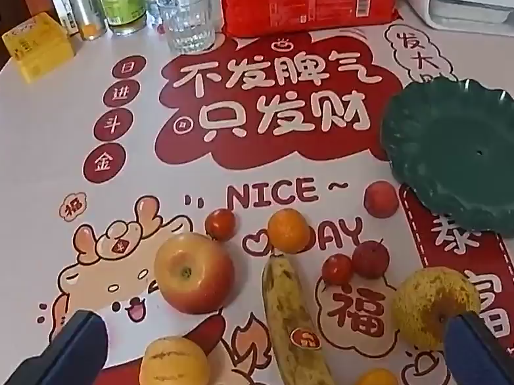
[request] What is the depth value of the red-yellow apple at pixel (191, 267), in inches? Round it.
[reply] Approximately 12 in.
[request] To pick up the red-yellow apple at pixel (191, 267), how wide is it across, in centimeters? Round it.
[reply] Roughly 6 cm.
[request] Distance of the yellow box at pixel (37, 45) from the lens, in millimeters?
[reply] That's 563 mm.
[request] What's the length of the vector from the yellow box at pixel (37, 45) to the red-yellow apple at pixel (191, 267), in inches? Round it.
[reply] roughly 21 in
